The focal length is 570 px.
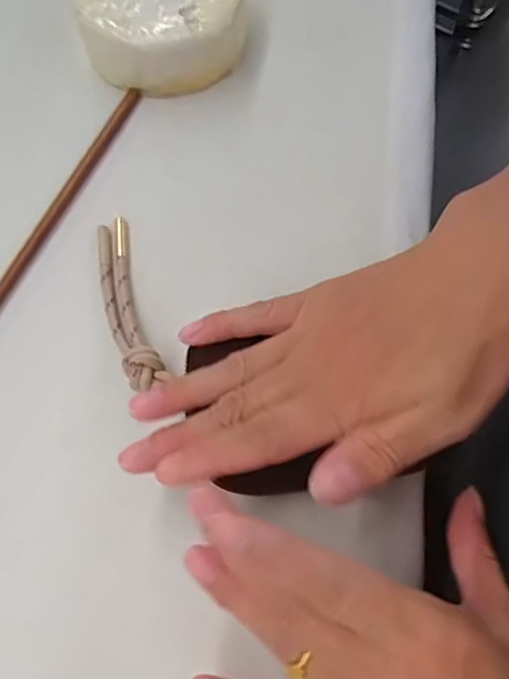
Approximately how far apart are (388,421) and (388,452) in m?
0.01

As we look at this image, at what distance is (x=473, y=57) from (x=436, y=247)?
1.60 m

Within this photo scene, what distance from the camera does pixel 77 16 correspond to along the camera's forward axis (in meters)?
0.33

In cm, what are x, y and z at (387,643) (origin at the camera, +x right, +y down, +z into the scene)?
(4.2, 9.5, 17.3)

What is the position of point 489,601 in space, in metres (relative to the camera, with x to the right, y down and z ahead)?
(0.086, 0.096, 0.202)

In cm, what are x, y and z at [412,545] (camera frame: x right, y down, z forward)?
(6.9, 9.0, 24.3)

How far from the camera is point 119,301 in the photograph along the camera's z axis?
11.33 inches

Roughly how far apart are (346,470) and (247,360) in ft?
0.21

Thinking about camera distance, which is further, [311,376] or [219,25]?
[219,25]

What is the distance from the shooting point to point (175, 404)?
0.23m

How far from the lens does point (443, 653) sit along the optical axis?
6.65 inches

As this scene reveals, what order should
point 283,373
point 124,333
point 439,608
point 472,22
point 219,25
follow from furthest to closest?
point 472,22 → point 219,25 → point 124,333 → point 283,373 → point 439,608

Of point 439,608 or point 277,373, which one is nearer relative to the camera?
point 439,608

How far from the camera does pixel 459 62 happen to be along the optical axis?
1549mm

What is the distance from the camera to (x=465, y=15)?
4.568ft

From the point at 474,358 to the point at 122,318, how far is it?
0.17 metres

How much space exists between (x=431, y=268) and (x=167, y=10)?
222 mm

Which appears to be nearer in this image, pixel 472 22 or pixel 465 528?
pixel 465 528

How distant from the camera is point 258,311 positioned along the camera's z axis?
245 mm

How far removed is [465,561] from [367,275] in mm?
119

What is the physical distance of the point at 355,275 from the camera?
0.24m

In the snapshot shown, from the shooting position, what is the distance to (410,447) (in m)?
0.20

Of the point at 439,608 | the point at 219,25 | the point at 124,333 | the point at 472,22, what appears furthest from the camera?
the point at 472,22
